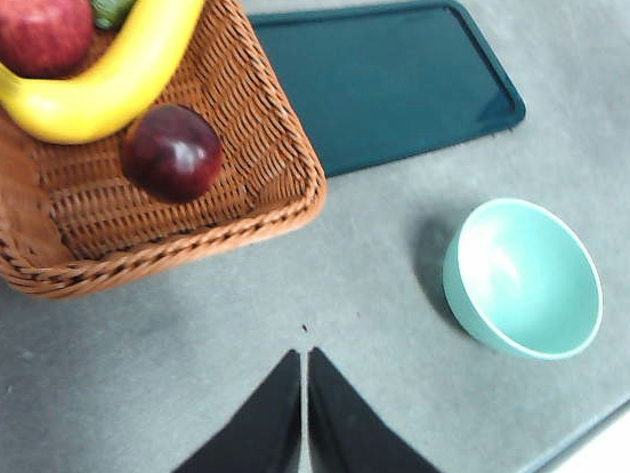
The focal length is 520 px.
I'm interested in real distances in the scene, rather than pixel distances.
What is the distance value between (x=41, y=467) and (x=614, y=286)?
0.471 meters

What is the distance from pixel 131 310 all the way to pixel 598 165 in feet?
1.538

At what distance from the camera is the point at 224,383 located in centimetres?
32.9

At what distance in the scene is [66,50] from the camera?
1.072ft

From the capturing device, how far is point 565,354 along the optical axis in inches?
14.31

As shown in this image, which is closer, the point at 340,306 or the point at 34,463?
the point at 34,463

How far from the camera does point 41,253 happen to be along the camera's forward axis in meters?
0.284

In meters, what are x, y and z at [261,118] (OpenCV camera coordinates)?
(-0.037, -0.083, 0.363)

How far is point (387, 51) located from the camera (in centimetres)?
49.4

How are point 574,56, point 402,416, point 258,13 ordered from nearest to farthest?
point 402,416 < point 258,13 < point 574,56

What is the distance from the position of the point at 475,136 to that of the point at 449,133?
0.089ft

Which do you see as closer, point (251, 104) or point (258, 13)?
point (251, 104)

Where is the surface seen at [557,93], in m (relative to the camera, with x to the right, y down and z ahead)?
(0.257, -0.152, 0.558)

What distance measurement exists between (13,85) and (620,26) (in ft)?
2.233

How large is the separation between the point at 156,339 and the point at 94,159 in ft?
0.425

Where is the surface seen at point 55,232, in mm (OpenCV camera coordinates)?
(-161, -2, 320)

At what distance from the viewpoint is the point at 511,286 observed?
440 mm

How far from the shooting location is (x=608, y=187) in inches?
20.72

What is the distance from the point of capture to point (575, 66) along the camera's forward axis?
1.928ft

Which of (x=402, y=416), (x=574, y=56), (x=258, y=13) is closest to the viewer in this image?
(x=402, y=416)

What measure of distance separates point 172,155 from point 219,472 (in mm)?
256

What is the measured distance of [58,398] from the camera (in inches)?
11.64

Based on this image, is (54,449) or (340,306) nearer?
(54,449)
